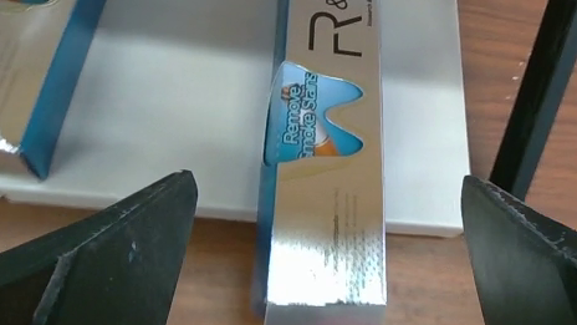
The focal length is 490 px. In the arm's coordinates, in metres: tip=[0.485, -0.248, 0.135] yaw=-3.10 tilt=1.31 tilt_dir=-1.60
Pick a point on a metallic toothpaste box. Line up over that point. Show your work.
Metallic toothpaste box: pixel (318, 293)
Spot straight below the gripper: (299, 227)
Offset right in the image: about 0.008 m
Offset up in the image: about -0.024 m
Image right, in the arm's axes = (cos(yaw), sin(yaw)) = (cos(-3.10), sin(-3.10)) = (-0.999, -0.042)
Image up, in the arm's axes = (-sin(yaw), cos(yaw)) = (0.042, -0.999)
Move = offset right * image right + offset up * image up = 0.008 * (-0.999, -0.042) + (-0.024) * (0.042, -0.999) = (-0.009, 0.024) m
New position = tip + move = (0.485, -0.248) + (-0.009, 0.024) = (0.476, -0.224) m
Distance to move = sqrt((-0.009)^2 + 0.024^2) = 0.026 m
Already lined up (within 0.02 m)? 0.026 >= 0.02, so no
